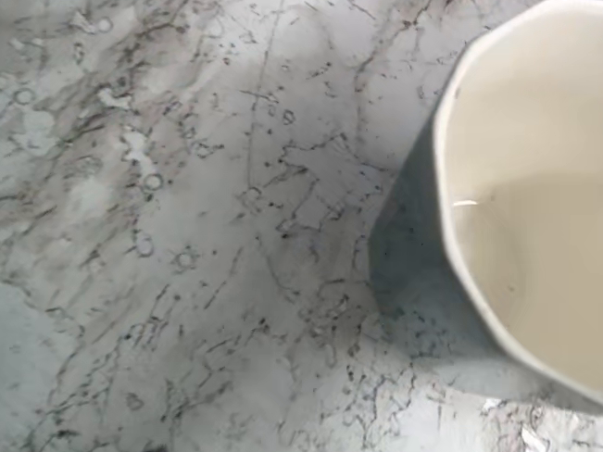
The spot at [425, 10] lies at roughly 0.242 m from the camera.
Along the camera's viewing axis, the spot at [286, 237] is 0.220 m out.
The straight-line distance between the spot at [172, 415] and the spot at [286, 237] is 0.058 m.
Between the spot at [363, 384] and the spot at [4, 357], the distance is 0.102 m.
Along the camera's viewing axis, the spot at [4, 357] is 0.208 m out.
